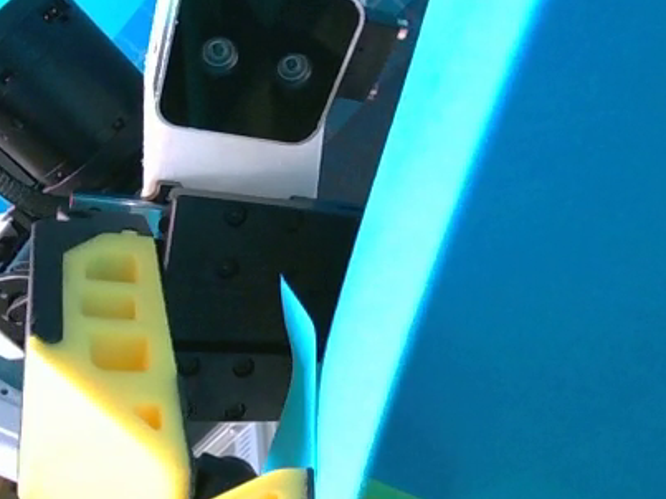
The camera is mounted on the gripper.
Query: I want to know how far point x=144, y=481 is from the camera. Use a full sentence.
Result: Point x=144, y=481 has a depth from the camera of 10.9 cm.
Query: Tell me how far into the scene point x=200, y=66 sits, measured from the camera. Use a full sentence.
Result: In this image, the depth of point x=200, y=66 is roughly 15.7 cm.
Query: I'd like the distance from the camera to point x=227, y=108. Use a full sentence.
Result: The depth of point x=227, y=108 is 16.5 cm.
Query: Is point x=232, y=0 further back in the scene than point x=190, y=144?
Result: No
Query: Find out if point x=70, y=123 is farther than 50 cm from the camera
Result: No
